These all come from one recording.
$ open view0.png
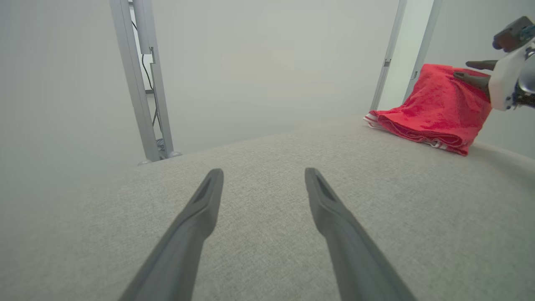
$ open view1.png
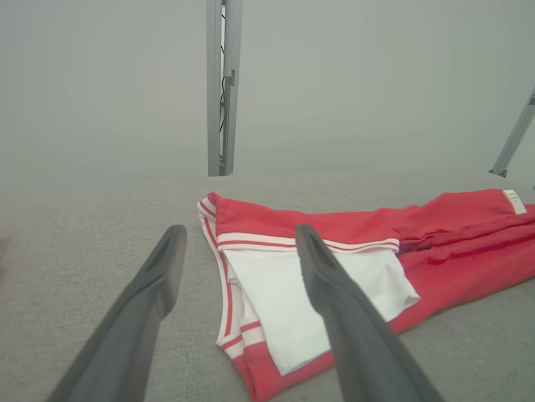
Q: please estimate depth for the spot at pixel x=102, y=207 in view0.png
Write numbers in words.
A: eight inches
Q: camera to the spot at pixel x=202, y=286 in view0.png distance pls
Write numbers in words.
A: five inches
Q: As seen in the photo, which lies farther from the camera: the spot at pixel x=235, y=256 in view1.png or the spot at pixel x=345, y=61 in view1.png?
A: the spot at pixel x=345, y=61 in view1.png
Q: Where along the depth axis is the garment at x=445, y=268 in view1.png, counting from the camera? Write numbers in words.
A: ten inches
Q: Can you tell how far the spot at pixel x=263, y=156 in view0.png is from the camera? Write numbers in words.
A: twelve inches
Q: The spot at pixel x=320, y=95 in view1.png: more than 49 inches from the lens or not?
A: no
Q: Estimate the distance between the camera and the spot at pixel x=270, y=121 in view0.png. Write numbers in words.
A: twenty-seven inches
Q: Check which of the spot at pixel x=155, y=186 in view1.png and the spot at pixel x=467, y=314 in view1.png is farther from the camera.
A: the spot at pixel x=155, y=186 in view1.png
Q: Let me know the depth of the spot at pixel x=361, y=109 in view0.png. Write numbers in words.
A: thirty-eight inches
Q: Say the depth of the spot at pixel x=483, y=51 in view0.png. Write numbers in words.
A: twenty-seven inches
